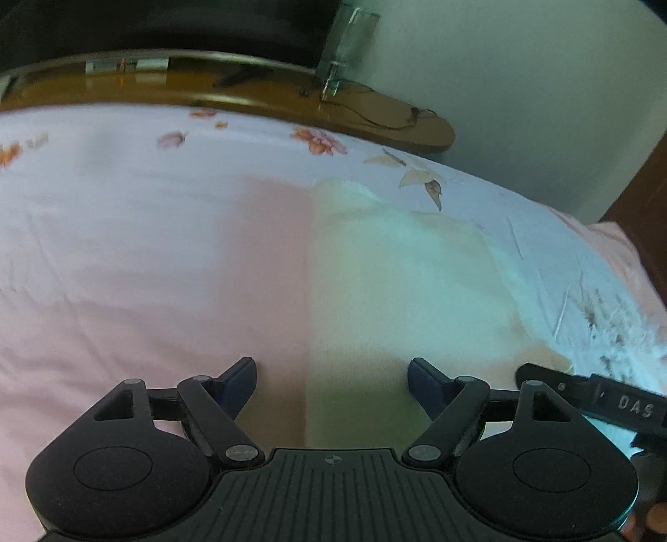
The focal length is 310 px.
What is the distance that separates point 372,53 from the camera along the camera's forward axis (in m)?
0.791

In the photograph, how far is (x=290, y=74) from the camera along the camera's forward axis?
0.713 metres

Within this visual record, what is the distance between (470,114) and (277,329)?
1.171m

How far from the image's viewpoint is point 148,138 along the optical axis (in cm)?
26.1

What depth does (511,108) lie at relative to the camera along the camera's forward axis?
36.58 inches

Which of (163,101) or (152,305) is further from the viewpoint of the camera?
(163,101)

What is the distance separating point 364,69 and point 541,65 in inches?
28.36

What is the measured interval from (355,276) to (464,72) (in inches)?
42.85

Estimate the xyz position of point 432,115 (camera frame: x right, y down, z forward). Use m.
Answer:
(0.333, -0.590, 0.908)

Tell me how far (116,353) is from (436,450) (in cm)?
16.0

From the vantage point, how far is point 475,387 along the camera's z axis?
8.9 centimetres

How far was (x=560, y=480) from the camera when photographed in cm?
4.2

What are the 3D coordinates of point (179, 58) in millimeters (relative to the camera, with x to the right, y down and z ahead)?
(-407, -607, 579)

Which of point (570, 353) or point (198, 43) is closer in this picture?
point (570, 353)

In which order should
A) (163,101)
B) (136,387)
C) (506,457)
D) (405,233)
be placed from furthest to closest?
(163,101) > (405,233) > (136,387) > (506,457)

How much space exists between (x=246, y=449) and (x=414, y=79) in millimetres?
1135

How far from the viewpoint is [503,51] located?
746 mm

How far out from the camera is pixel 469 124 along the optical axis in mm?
994

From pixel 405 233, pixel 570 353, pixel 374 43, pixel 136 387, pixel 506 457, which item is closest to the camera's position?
pixel 506 457

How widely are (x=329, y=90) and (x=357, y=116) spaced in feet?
0.583

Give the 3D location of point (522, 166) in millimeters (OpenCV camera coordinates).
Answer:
(840, -547, 1133)

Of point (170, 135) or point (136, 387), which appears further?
point (170, 135)

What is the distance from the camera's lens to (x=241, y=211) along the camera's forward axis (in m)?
0.234
